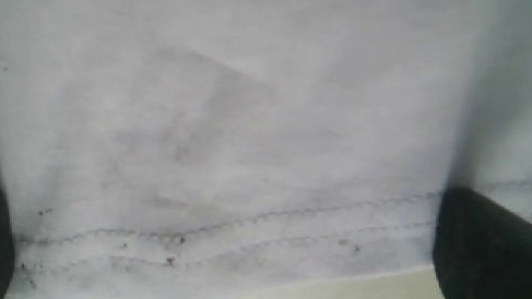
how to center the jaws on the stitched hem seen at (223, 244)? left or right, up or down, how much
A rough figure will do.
left 1 mm, down 4 mm
